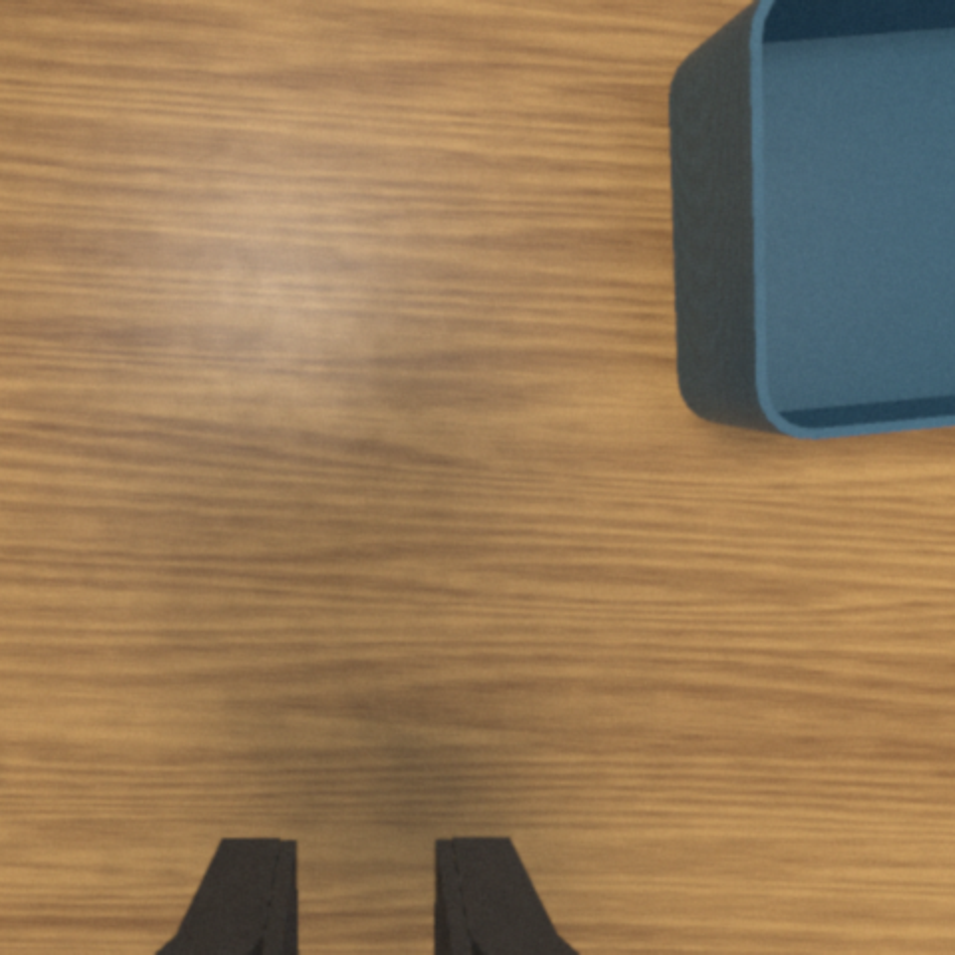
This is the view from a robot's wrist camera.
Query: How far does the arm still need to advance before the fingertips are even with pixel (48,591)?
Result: Approximately 9.3cm
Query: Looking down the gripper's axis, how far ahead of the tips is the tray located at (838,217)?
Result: Approximately 9.8cm
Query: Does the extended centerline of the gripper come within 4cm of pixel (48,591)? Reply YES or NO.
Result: NO
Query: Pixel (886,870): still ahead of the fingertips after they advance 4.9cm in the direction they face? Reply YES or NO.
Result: YES
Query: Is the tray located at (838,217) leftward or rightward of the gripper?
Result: Right
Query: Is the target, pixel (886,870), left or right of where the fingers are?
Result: Right
